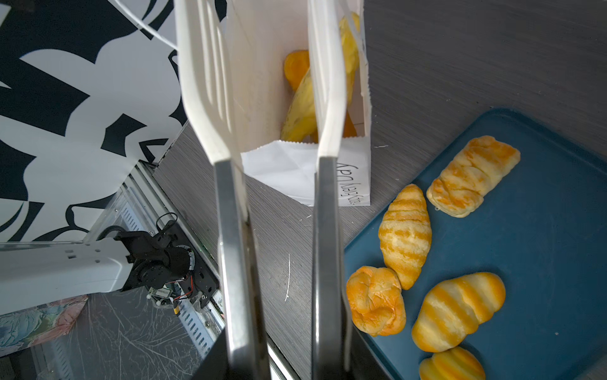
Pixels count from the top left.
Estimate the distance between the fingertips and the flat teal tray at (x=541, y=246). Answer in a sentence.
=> The gap between the jaw tips and the flat teal tray at (x=541, y=246) is about 37.8 cm.
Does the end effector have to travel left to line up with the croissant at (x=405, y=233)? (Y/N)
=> N
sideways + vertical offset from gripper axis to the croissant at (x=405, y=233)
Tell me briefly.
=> Move the gripper 16.3 cm right and 9.2 cm down.
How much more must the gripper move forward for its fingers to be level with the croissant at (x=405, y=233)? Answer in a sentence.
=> The forward distance from the fingertips along the tool axis to the croissant at (x=405, y=233) is 17.5 cm.
